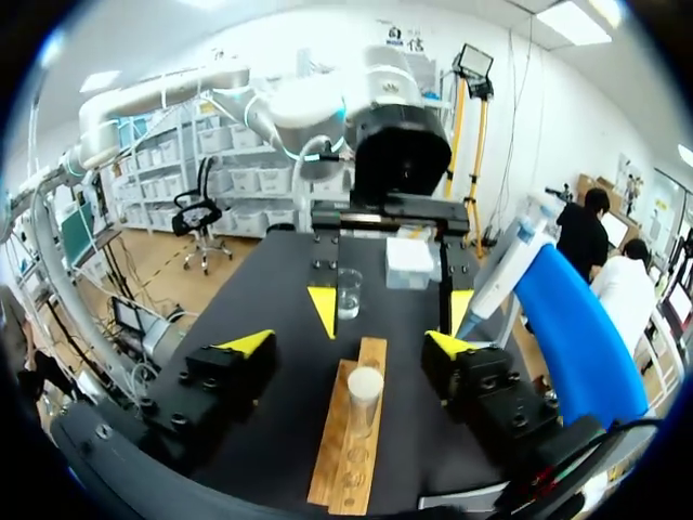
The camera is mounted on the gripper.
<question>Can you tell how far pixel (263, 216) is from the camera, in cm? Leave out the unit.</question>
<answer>203.9</answer>
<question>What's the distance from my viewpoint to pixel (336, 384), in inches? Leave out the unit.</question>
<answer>12.0</answer>
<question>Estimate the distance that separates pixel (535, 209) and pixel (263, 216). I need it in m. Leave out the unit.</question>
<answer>2.779</answer>
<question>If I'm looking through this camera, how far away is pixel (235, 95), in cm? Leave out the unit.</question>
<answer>40.6</answer>
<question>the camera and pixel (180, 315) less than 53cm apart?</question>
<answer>No.</answer>
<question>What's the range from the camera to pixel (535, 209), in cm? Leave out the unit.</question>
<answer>179.3</answer>
